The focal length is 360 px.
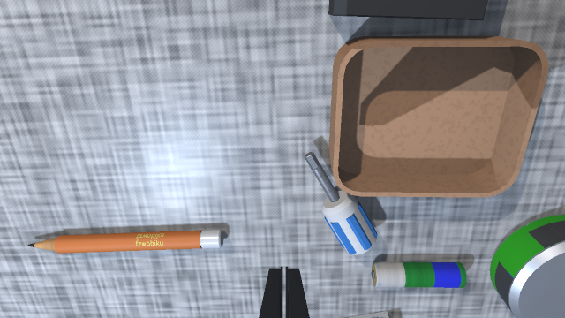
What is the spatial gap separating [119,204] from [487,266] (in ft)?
0.929

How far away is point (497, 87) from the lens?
21.8 centimetres

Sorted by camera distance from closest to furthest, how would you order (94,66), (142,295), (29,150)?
1. (94,66)
2. (29,150)
3. (142,295)

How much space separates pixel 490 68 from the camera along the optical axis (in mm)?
214

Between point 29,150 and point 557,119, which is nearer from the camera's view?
point 557,119

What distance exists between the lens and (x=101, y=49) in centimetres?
22.0

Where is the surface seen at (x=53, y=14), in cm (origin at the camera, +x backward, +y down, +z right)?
(-21.3, -8.6, -13.7)

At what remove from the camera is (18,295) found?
303 millimetres

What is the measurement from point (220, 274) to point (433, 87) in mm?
209

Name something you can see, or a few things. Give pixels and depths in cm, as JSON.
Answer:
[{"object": "battery", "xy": [418, 275], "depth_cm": 26.1}, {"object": "can", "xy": [532, 268], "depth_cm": 23.3}, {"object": "screwdriver", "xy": [344, 214], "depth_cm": 23.2}, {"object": "marker", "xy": [133, 241], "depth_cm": 26.2}, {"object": "tray", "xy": [433, 114], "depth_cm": 22.6}]

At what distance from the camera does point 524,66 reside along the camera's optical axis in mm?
202

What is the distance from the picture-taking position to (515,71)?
212mm

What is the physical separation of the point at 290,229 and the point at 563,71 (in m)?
0.202

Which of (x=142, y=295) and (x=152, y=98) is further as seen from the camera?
(x=142, y=295)

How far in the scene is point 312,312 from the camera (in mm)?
300

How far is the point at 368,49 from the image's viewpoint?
0.696 feet

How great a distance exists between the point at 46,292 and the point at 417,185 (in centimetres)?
30.9

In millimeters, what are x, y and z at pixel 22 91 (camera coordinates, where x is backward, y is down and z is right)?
(-232, -44, -169)
